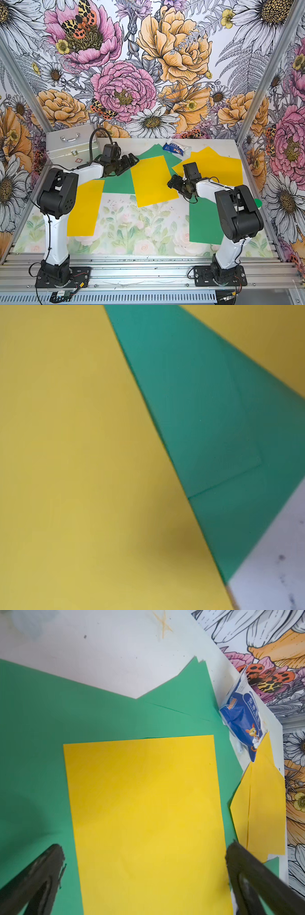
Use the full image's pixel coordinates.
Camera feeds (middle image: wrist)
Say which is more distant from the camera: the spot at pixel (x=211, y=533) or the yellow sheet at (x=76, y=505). the yellow sheet at (x=76, y=505)
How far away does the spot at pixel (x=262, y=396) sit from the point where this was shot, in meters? Its depth is about 0.101 m.
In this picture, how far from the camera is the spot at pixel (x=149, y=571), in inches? 5.1 in.
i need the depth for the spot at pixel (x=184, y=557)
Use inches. I'd estimate 4.7 in.
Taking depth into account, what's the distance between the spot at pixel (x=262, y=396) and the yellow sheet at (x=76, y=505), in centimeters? Approximately 10.5 cm.
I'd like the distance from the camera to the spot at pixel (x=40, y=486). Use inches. Approximately 7.1 in.
